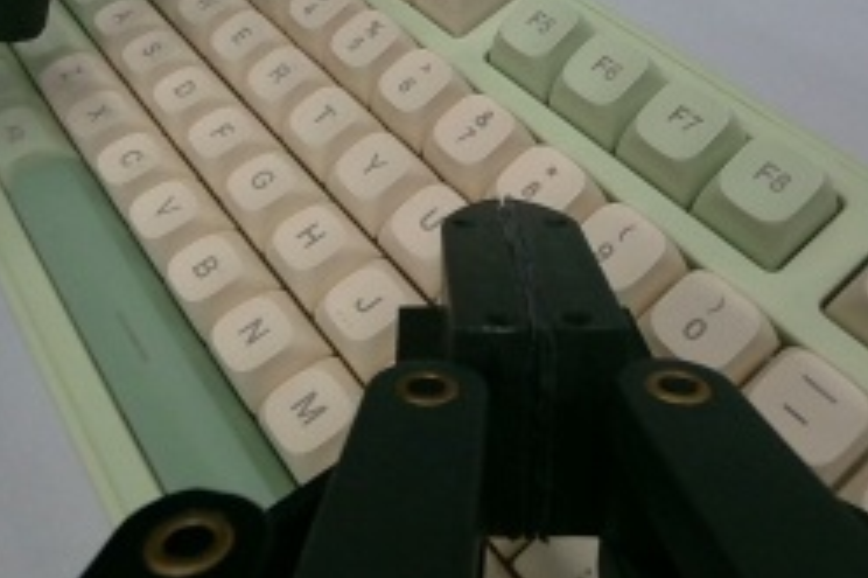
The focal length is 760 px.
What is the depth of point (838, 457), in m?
0.105
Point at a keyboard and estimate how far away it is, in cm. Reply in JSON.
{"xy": [309, 71], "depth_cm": 17.0}
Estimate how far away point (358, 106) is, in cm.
16.1
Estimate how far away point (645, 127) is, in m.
0.139
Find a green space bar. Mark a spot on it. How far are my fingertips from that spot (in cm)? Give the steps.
Where the fingertips would meet: pixel (496, 257), depth ≈ 11.2 cm
Green space bar: pixel (204, 443), depth ≈ 12.7 cm
Ahead = object depth - fingertip depth = 12.7 - 11.2 = 1.5 cm
Right of the fingertips ≈ -4.7 cm
Down from the fingertips ≈ 3.2 cm
Straight-line distance = √(ahead² + right² + down²) = √(1.5² + (-4.7)² + 3.2²) = 5.9 cm
